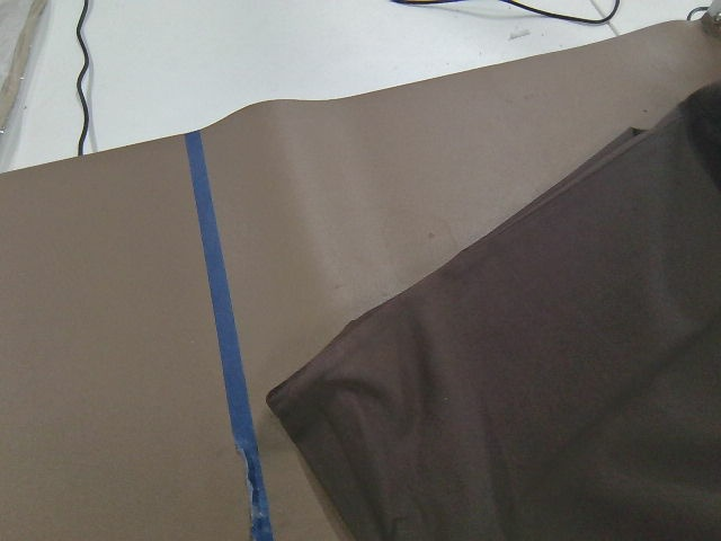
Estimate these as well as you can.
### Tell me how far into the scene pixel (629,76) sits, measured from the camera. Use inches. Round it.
14 in

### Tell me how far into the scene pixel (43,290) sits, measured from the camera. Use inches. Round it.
11 in

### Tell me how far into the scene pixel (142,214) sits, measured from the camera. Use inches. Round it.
12 in

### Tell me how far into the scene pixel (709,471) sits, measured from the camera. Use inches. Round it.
9 in

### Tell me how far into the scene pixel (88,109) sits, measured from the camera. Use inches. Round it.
19 in

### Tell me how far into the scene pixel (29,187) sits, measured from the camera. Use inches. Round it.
13 in

